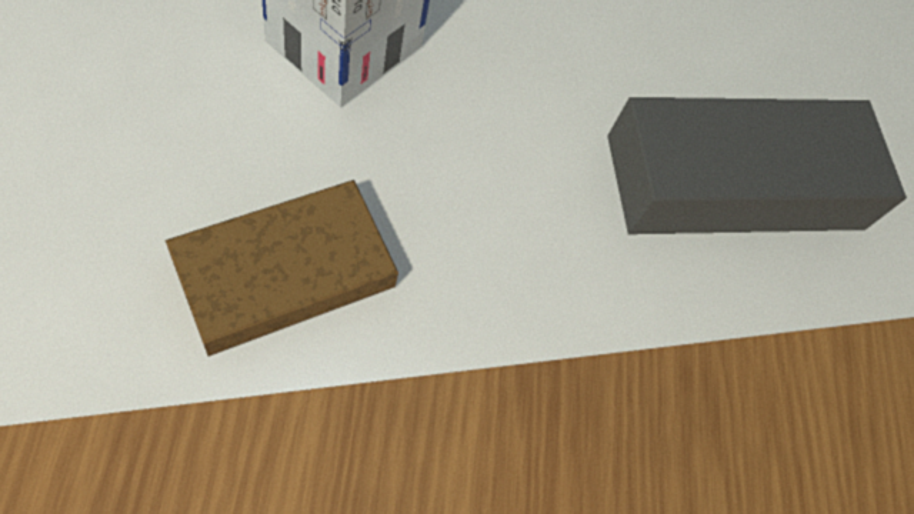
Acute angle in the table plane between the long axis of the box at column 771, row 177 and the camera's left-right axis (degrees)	6
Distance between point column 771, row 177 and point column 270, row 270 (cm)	17.6
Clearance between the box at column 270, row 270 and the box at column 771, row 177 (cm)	8.9
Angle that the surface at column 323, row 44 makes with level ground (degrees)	90
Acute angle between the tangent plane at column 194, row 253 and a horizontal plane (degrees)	0
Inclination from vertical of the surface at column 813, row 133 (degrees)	90
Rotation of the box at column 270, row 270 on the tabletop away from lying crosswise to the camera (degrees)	26
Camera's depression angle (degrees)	63
